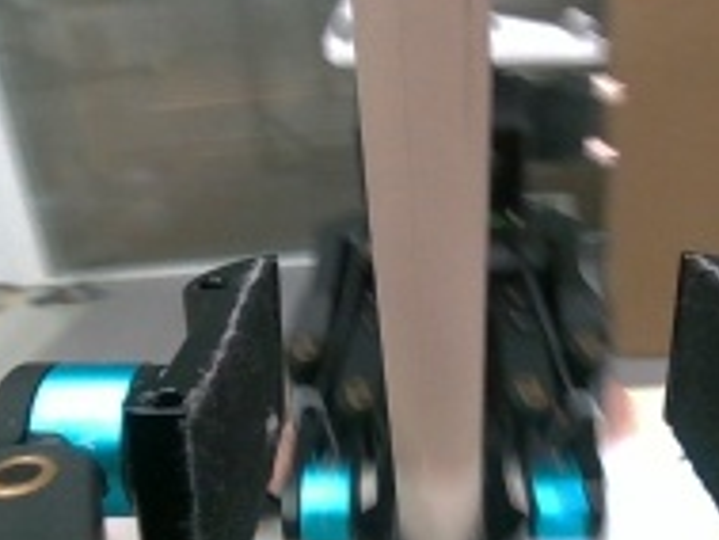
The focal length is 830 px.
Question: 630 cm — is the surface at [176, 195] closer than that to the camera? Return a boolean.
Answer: true

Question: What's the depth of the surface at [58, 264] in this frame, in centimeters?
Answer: ~269.2 cm

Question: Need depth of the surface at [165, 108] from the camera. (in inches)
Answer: ~97.1 in

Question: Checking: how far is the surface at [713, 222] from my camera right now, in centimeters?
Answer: ~161.3 cm

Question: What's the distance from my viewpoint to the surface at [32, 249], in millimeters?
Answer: ~2679 mm

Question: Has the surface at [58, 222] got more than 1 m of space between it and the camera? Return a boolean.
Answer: true

